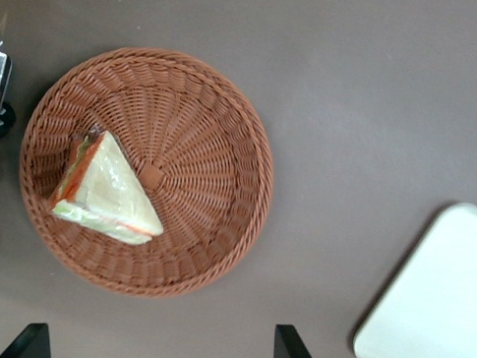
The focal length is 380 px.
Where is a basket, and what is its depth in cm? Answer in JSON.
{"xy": [210, 163], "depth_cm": 47.3}
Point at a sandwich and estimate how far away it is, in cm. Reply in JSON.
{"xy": [107, 194], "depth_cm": 40.5}
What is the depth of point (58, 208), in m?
0.38
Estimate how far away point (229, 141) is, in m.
0.47
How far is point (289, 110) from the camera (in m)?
0.47
